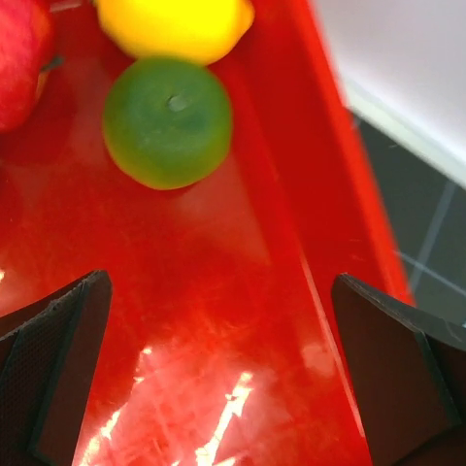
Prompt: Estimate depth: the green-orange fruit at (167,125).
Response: approximately 7.8 in

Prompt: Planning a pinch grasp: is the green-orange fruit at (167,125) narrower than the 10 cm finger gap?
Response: yes

